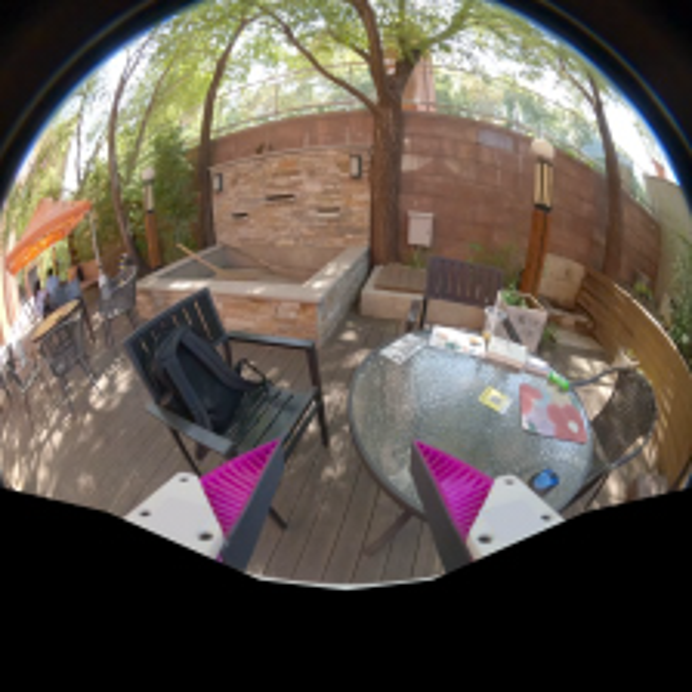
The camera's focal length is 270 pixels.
Operator: At which pixel can you see a brick wall, and how far away, in metres?
Robot: (464,186), 2.83 m
Operator: Tell me the distance between the camera and the black chair at pixel (276,415). Give it in metres. Leave out the unit.
Robot: 1.05
Operator: Do you have the stone-sided box in sight? (Y/N)
Robot: Y
